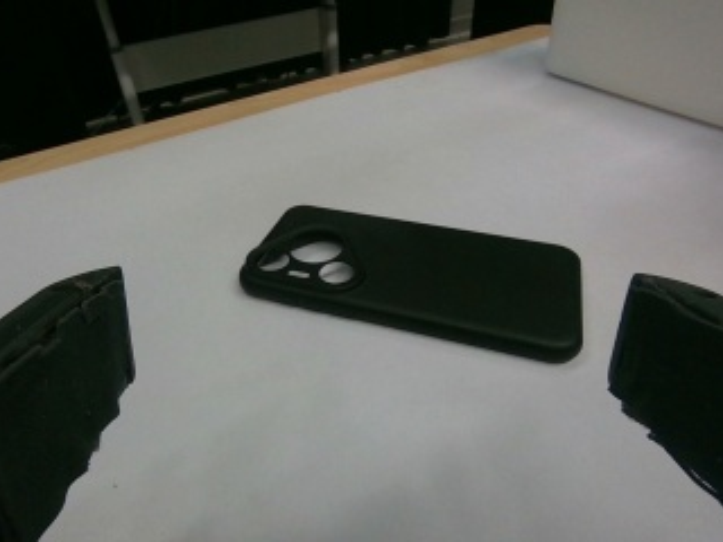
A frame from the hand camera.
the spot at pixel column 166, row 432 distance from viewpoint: 19 centimetres
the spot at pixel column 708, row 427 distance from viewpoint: 7 centimetres
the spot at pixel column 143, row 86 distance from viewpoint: 157 centimetres
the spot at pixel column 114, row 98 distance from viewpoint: 159 centimetres
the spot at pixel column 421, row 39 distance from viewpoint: 259 centimetres
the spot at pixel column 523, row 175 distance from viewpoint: 34 centimetres
